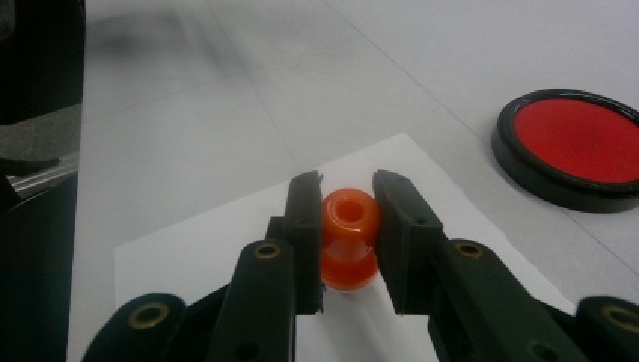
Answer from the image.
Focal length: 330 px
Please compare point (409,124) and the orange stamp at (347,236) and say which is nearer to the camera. The orange stamp at (347,236)
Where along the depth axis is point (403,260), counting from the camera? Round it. 7cm
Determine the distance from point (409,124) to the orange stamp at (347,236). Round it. 12cm
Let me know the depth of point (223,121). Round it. 19cm
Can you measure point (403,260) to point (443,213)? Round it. 8cm
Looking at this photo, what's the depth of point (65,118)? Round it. 126cm
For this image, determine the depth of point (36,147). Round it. 117cm
